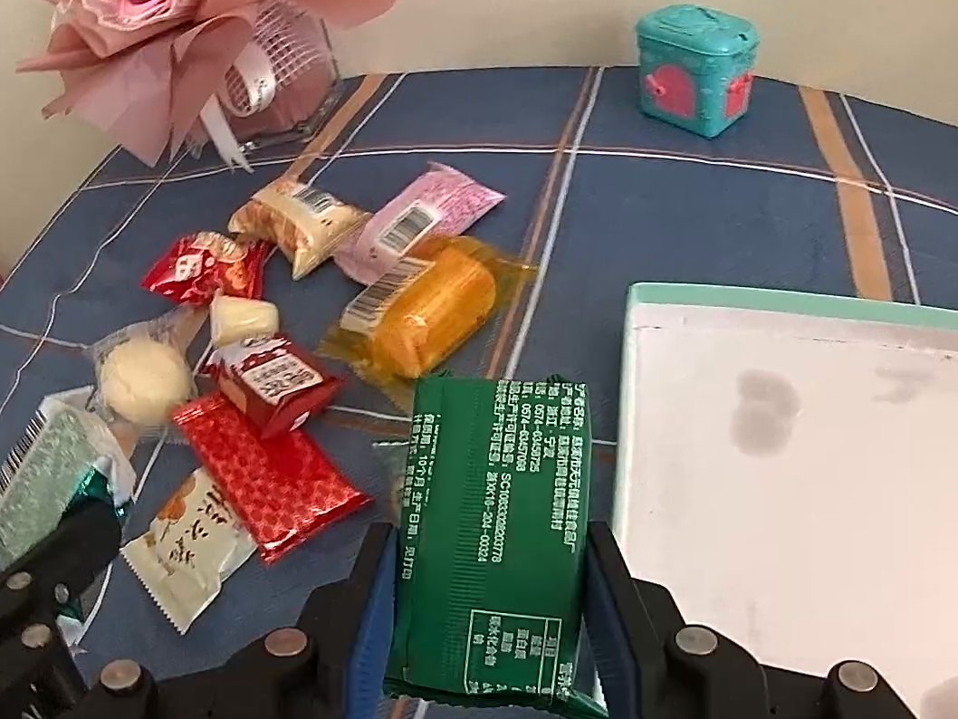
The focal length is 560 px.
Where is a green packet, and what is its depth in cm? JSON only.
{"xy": [495, 497], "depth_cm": 11.2}
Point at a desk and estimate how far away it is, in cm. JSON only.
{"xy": [894, 207], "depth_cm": 29.4}
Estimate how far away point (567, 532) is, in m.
0.108
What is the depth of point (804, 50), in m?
0.369
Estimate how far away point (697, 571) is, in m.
0.210
